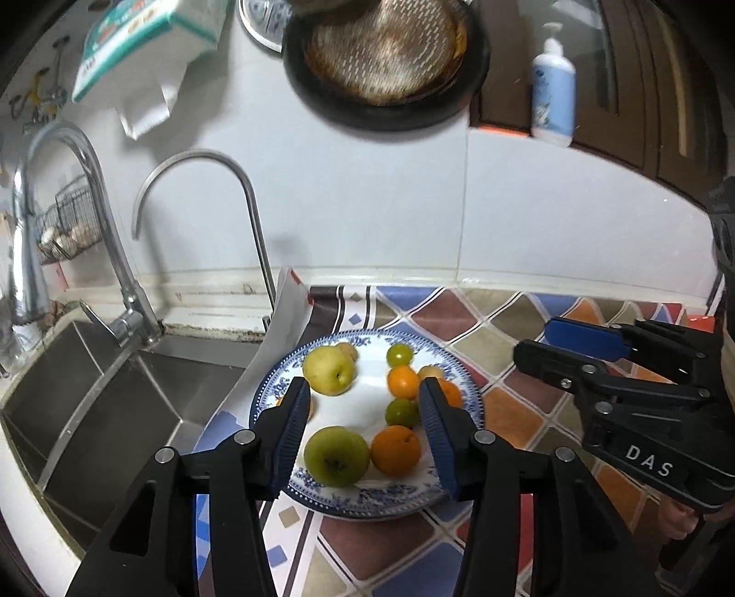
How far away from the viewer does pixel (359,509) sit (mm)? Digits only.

166

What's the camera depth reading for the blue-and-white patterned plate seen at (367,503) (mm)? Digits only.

171

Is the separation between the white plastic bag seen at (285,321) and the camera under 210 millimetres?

no

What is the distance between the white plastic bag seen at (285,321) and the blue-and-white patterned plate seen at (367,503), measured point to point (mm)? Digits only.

211

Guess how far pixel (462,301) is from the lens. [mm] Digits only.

349

